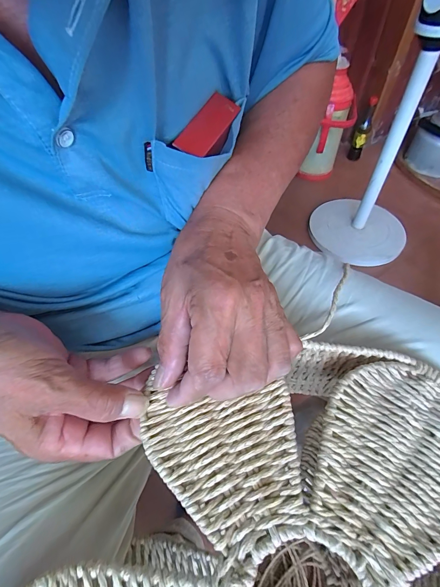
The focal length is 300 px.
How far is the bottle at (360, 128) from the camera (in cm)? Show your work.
Edges: (374, 95), (350, 161)
Real span ≈ 28.1 cm
Apparent span = √((374 − 350)² + (161 − 95)²) = 70 px
Distance = focal length × real span / apparent span = 300 × 28.1 / 70 = 120.4 cm
